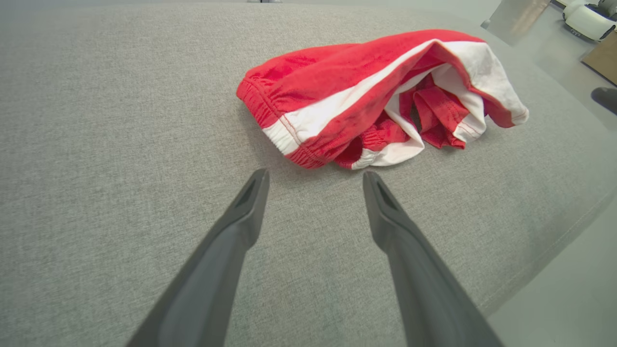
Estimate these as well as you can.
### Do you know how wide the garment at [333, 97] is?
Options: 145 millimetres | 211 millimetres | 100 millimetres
100 millimetres

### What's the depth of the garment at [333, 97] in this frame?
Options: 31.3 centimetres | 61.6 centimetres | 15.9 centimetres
15.9 centimetres

